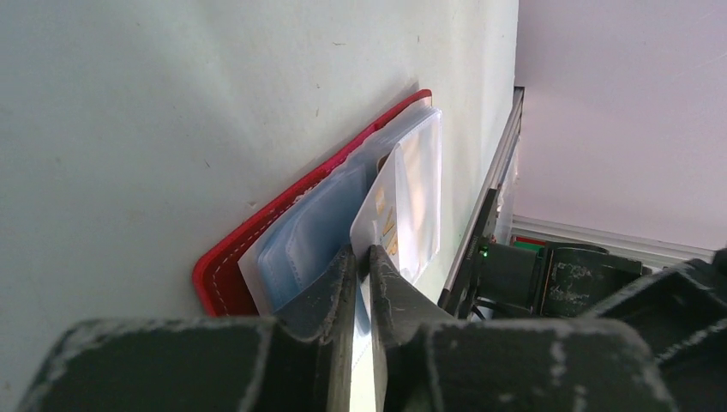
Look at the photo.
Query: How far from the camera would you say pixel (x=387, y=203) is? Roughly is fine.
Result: around 6in
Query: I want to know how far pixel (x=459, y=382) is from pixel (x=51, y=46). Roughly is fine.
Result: around 3in
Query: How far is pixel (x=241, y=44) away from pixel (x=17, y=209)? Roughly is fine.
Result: around 2in
